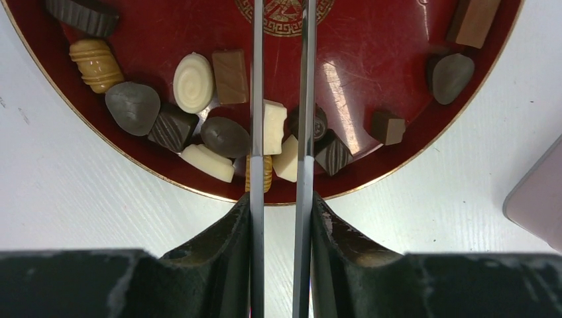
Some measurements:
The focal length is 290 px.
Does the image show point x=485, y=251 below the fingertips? yes
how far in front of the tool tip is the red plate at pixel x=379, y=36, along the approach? 4.4 inches
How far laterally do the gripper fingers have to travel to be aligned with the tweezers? 0.4 inches to the right
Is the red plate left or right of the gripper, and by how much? 2.7 inches to the right
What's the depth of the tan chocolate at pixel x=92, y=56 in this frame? 6.6 inches
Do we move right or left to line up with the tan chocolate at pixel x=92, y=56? left
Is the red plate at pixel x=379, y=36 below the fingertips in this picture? no
